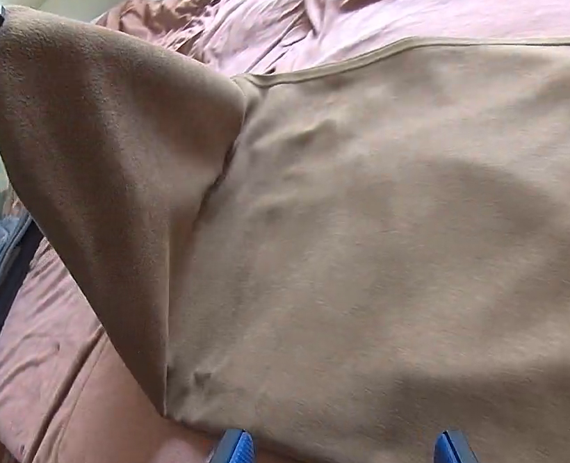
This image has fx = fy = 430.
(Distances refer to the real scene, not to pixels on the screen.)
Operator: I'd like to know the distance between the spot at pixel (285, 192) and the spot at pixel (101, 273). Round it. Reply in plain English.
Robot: It's about 5 inches.
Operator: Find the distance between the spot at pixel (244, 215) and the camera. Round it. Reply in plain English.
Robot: Close to 12 inches.
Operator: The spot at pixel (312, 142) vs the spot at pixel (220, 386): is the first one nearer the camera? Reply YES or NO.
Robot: NO
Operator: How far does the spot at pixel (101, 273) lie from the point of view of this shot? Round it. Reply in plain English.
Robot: I'd say 10 inches.
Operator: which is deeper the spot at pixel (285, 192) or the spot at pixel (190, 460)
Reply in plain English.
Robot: My answer is the spot at pixel (285, 192).
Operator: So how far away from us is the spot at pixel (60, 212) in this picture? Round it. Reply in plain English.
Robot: Somewhere near 9 inches.
